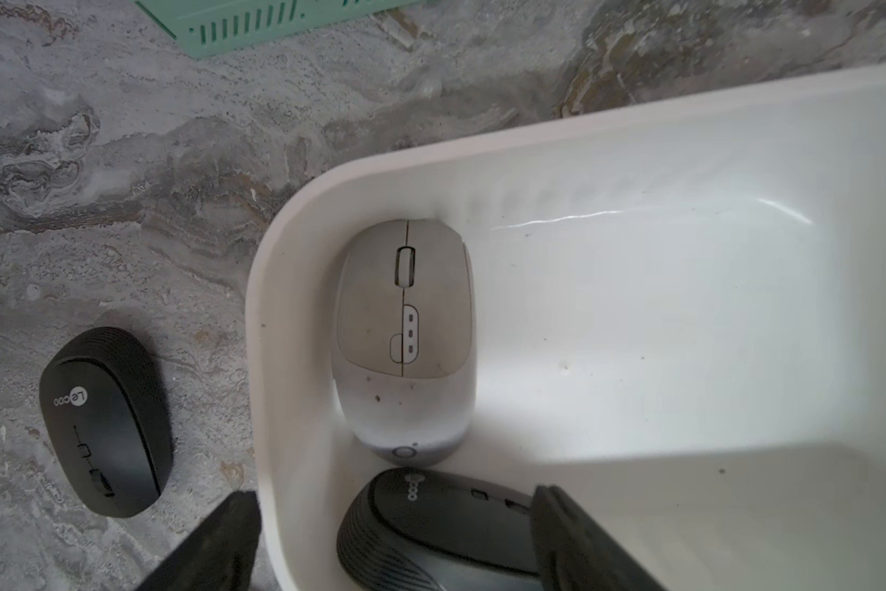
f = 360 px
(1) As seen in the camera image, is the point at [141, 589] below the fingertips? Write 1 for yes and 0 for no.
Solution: 1
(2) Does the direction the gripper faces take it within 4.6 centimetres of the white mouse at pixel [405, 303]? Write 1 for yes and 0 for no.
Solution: 1
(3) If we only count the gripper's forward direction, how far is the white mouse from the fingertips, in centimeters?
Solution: 6.9
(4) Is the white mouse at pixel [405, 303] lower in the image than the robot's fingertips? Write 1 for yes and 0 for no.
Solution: 0
